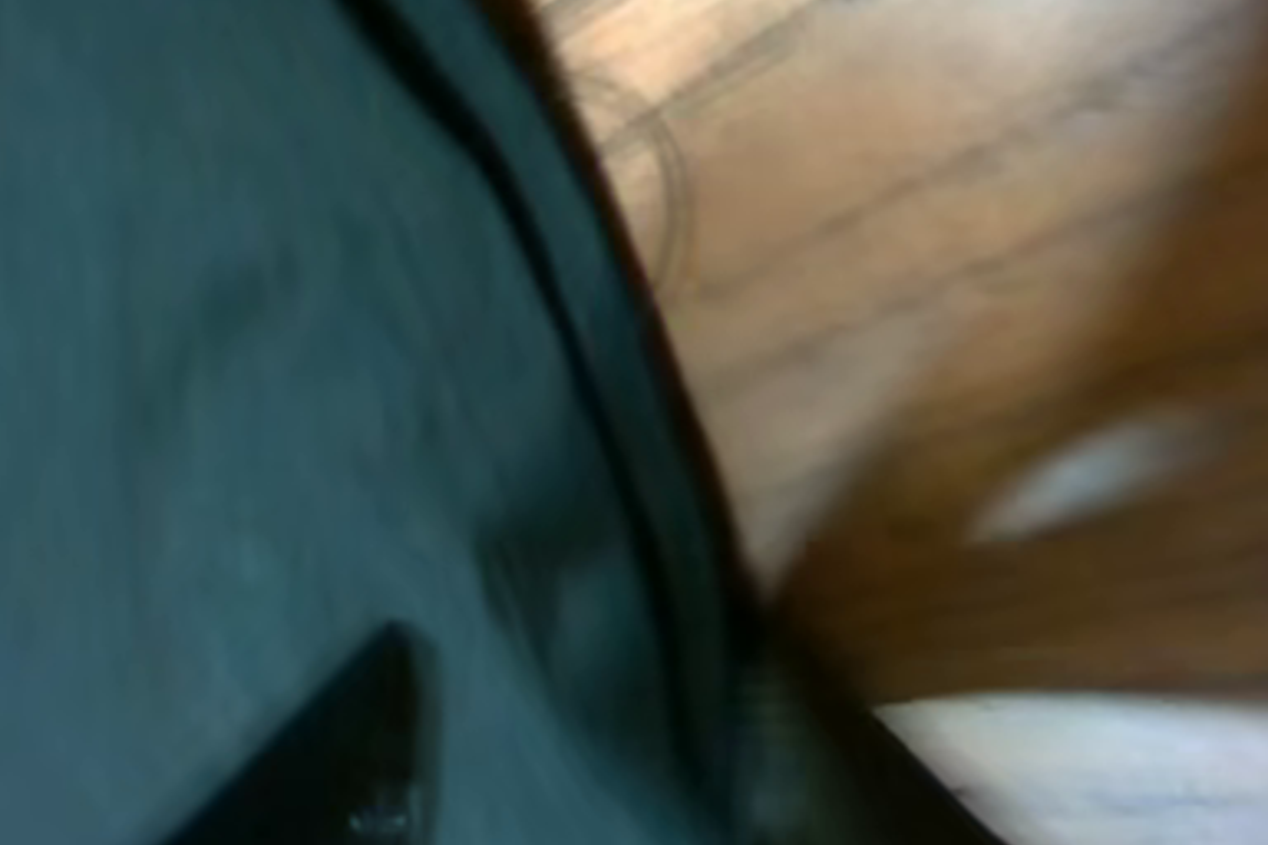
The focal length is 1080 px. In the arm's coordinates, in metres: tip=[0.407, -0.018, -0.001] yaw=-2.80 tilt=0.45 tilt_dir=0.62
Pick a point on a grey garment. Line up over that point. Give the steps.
Grey garment: at (100, 368)
Spot straight below the gripper: (586, 672)
Error right in the picture: about -0.059 m
Error up in the picture: about 0.013 m
Picture right, in the arm's axes = (cos(yaw), sin(yaw)) = (cos(-2.80), sin(-2.80)) = (-0.942, -0.335)
Picture up, in the arm's axes = (-sin(yaw), cos(yaw)) = (0.335, -0.942)
Move = error right * picture right + error up * picture up = -0.059 * (-0.942, -0.335) + 0.013 * (0.335, -0.942) = (0.060, 0.008) m
New position = tip + move = (0.407, -0.018) + (0.060, 0.008) = (0.467, -0.010) m
Length of the move = sqrt(0.060^2 + 0.008^2) = 0.061 m
Lined up already (within 0.02 m)? 0.061 >= 0.02, so no
